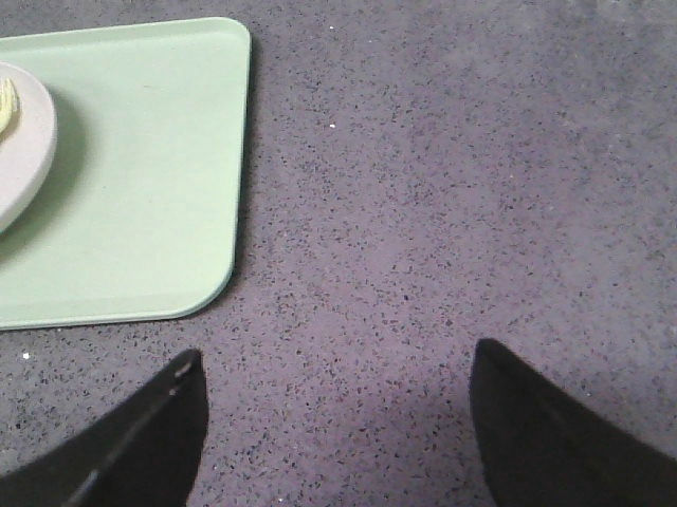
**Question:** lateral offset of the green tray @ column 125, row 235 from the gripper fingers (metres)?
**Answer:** Left: 0.139 m

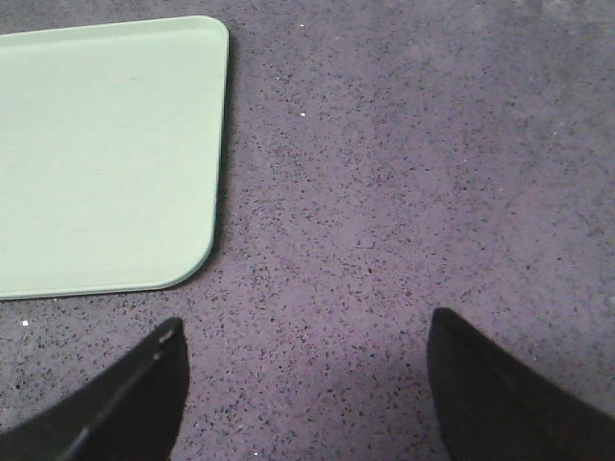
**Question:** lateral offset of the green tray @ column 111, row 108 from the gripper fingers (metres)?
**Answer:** Left: 0.164 m

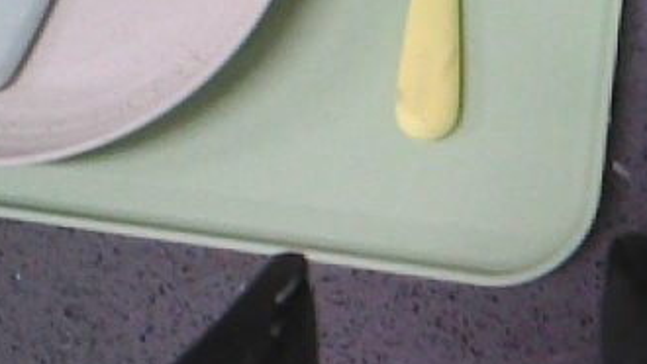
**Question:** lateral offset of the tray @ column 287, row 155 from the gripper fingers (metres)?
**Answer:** Left: 0.063 m

